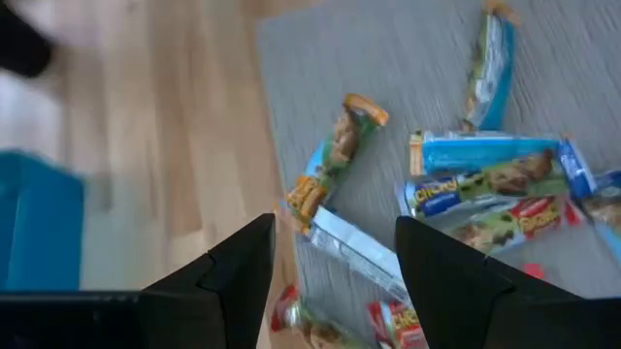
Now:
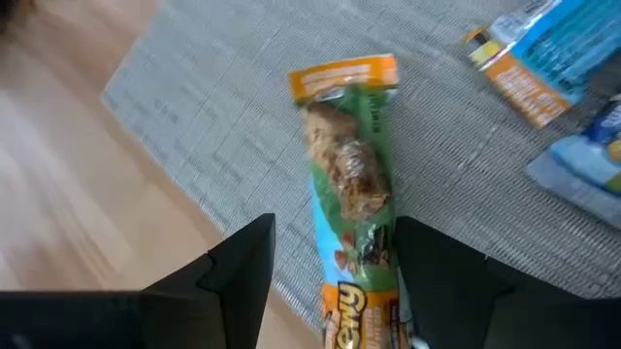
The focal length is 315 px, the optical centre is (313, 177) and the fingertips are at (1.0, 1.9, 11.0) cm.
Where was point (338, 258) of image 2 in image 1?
[317, 168]
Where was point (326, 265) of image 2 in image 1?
[310, 168]
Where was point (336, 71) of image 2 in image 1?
[366, 104]
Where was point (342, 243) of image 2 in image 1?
[322, 164]
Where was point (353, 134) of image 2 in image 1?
[354, 131]
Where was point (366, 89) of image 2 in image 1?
[370, 120]
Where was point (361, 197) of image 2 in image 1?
[340, 154]
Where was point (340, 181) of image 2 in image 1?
[337, 142]
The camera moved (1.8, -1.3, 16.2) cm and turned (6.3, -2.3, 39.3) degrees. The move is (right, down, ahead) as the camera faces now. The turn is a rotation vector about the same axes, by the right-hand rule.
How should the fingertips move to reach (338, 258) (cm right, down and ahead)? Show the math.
In image 1: (317, 168)
Lens distortion: small
Corrected for the turn = (317, 168) rotated by (-6.3, 2.3, -39.3) degrees = (334, 195)
Parallax in y = 195 - 258 = -63 px
Pixels from centre = 195 - 177 = 18 px
Depth = (focal length * move down - pixels from centre * move ahead) / parallax = (315 * (-1.3) - 18 * 16.2) / (-63) = (-409.5 - 291.6) / (-63) = -701.1 / (-63) = 11.1 cm
Right of the camera = (x - centre x) * depth / focal length = (338 - 313) * 11.1 / 315 = 0.9 cm
Down from the camera = (y - centre y) * depth / focal length = (258 - 177) * 11.1 / 315 = 2.9 cm
From the fingertips = (right, down, depth) - fingertips = (0.9, 2.9, 11.1) - (1.0, 1.9, 11.0) = (-0.1, 1.0, 0.1) cm
Between the fingers? yes
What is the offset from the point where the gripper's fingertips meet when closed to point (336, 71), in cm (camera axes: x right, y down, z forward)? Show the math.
In image 1: (366, 104)
Lens distortion: small
Corrected for the turn = (366, 104) rotated by (-6.3, 2.3, -39.3) degrees = (331, 116)
Parallax in y = 116 - 71 = 45 px
Pixels from centre = 116 - 177 = -61 px
Depth = (focal length * move down - pixels from centre * move ahead) / parallax = (315 * (-1.3) - (-61) * 16.2) / 45 = (-409.5 - (-988.2)) / 45 = 578.7 / 45 = 12.9 cm
Right of the camera = (x - centre x) * depth / focal length = (336 - 313) * 12.9 / 315 = 0.9 cm
Down from the camera = (y - centre y) * depth / focal length = (71 - 177) * 12.9 / 315 = -4.3 cm
From the fingertips = (right, down, depth) - fingertips = (0.9, -4.3, 12.9) - (1.0, 1.9, 11.0) = (-0.1, -6.2, 1.9) cm
Between the fingers? no
